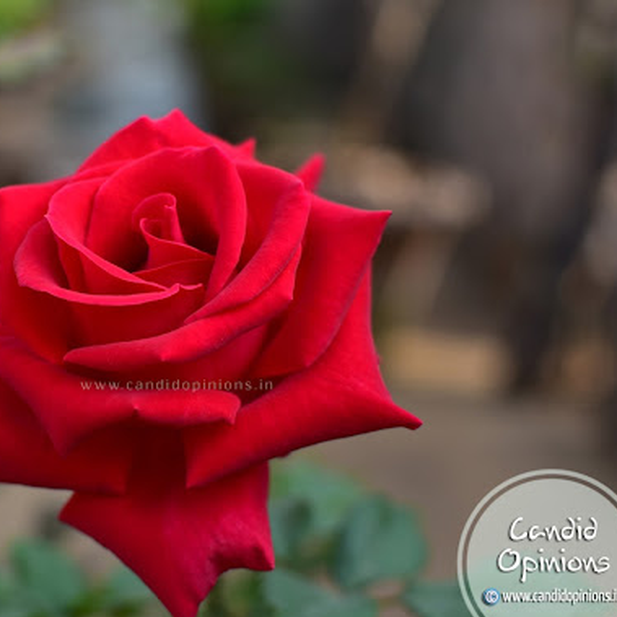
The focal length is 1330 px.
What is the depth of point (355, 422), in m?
0.238
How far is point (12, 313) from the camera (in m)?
0.241
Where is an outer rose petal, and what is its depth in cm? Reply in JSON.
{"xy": [2, 425], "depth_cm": 24.8}
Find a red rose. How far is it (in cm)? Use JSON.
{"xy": [165, 347], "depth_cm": 22.9}
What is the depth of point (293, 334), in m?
0.243
